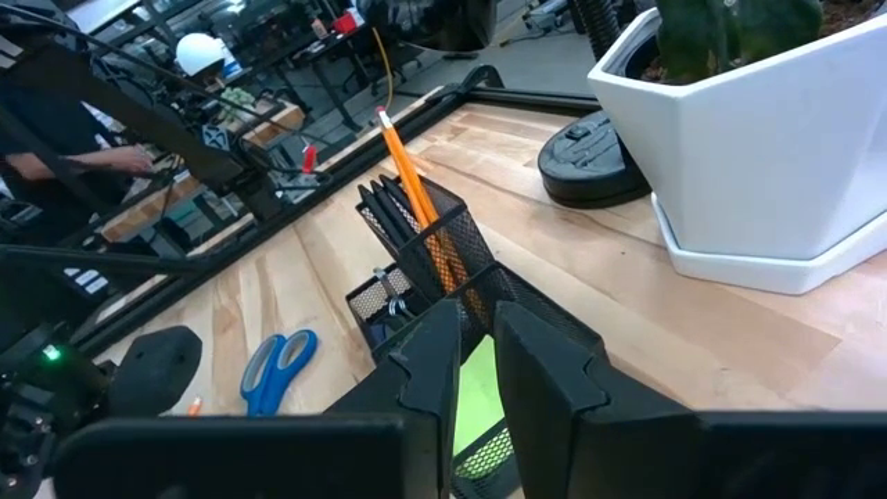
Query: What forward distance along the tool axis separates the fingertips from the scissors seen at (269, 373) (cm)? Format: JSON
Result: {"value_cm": 23.9}
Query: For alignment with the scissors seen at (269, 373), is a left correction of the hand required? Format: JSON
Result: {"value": true}
